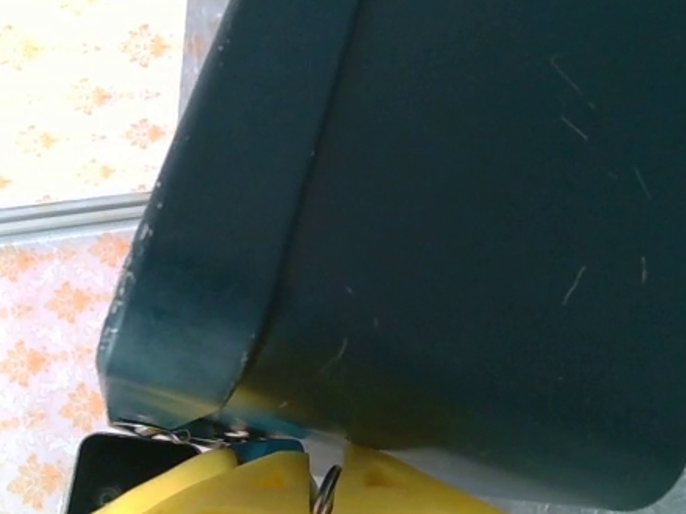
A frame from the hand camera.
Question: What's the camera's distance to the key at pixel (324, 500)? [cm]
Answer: Roughly 7.5 centimeters from the viewpoint.

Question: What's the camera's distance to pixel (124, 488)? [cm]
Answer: Roughly 19.0 centimeters from the viewpoint.

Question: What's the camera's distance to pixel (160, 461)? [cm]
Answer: Roughly 19.9 centimeters from the viewpoint.

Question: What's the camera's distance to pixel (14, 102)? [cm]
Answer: Roughly 63.9 centimeters from the viewpoint.

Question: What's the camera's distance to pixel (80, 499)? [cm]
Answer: Roughly 18.3 centimeters from the viewpoint.

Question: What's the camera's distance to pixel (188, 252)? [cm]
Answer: Roughly 6.6 centimeters from the viewpoint.

